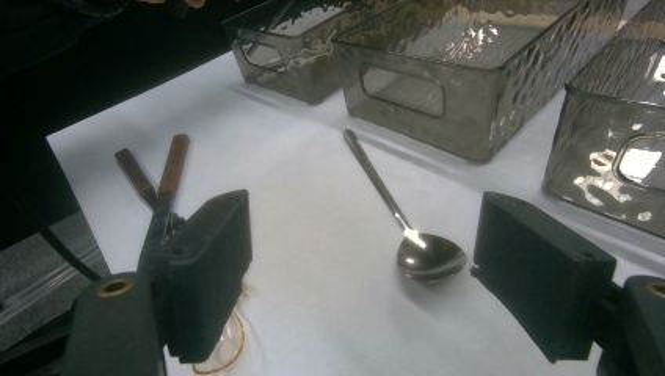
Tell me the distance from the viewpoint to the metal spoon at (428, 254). About 19.1 cm.
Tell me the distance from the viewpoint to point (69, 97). About 106.4 cm.
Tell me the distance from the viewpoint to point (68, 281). About 114.5 cm.
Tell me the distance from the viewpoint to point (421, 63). About 23.7 cm.
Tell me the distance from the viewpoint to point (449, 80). About 22.8 cm.
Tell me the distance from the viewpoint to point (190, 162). About 33.8 cm.
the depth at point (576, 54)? About 29.2 cm.
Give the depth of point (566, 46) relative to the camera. About 26.7 cm.
